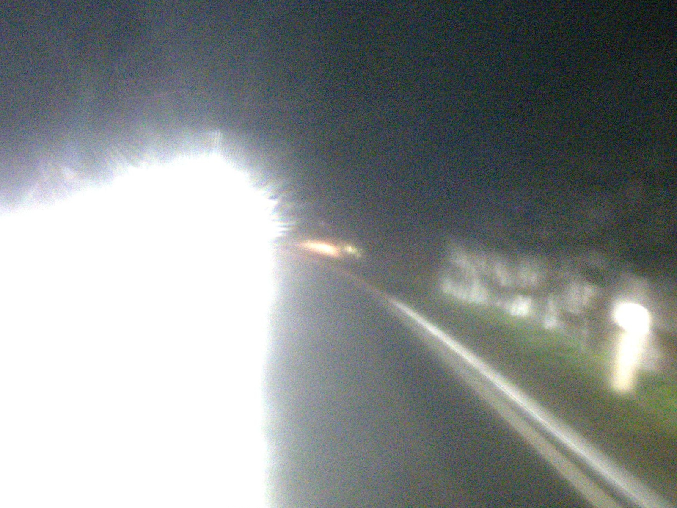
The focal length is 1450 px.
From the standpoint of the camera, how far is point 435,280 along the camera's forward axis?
34222 millimetres

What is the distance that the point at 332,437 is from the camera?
10629mm

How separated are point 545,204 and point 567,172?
139 centimetres

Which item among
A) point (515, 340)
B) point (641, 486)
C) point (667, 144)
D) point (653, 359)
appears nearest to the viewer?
point (641, 486)

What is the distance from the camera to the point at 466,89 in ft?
205

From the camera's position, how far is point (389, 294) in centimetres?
3349

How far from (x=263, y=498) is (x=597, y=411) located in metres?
3.76

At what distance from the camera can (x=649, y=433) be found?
9.59 meters

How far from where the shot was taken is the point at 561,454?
977 cm

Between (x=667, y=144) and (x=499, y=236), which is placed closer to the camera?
(x=667, y=144)

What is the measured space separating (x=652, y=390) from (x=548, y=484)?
9.54 feet

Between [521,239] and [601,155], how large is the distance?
16.9 feet

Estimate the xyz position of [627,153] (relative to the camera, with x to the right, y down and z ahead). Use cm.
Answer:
(306, -106, 1534)

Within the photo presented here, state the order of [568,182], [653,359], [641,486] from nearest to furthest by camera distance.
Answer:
[641,486] < [653,359] < [568,182]

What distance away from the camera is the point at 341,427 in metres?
11.1

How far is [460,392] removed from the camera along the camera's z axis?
529 inches

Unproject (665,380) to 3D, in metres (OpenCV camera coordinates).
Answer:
(2.70, 1.04, 11.96)

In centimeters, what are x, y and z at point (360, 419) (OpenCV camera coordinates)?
(18, 130, 1144)

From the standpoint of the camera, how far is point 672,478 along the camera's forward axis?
326 inches

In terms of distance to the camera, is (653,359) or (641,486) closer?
(641,486)

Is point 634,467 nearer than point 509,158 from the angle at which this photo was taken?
Yes

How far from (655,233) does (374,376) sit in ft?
10.8

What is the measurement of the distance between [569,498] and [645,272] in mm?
3722
